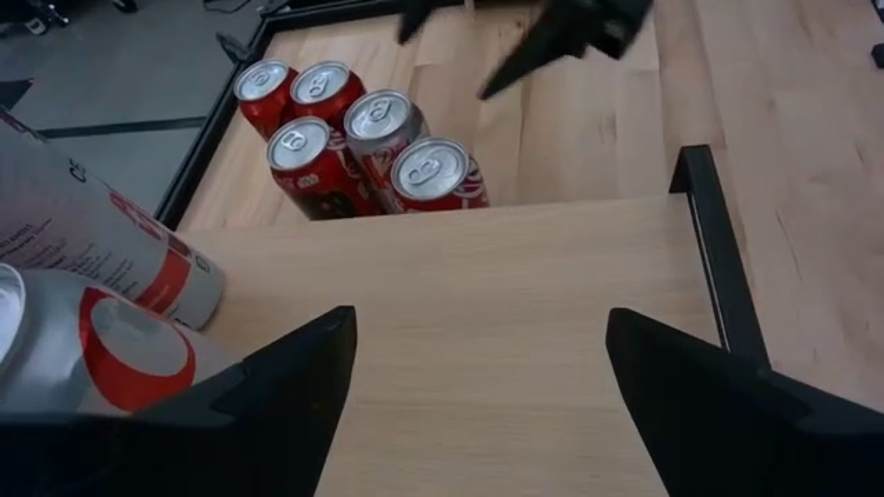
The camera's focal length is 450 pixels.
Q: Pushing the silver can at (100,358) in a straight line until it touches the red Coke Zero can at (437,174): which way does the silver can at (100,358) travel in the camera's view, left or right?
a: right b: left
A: a
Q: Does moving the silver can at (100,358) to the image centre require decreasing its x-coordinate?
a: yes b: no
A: b
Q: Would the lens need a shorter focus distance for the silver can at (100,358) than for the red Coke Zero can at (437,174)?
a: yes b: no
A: a
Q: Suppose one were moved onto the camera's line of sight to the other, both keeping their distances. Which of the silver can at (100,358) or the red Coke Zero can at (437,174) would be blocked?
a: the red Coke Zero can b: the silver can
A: a
